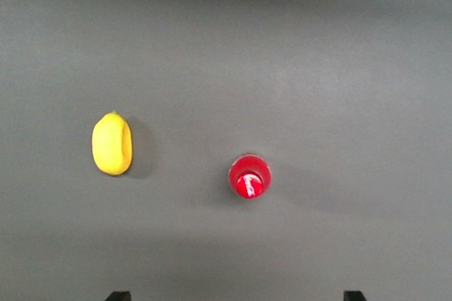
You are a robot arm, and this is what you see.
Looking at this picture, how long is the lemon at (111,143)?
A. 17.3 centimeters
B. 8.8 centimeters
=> B. 8.8 centimeters
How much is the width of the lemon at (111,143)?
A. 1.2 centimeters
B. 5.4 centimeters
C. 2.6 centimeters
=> B. 5.4 centimeters
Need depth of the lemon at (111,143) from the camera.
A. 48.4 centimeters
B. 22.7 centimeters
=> A. 48.4 centimeters
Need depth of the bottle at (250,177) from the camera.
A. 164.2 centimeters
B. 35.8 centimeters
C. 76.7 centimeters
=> B. 35.8 centimeters
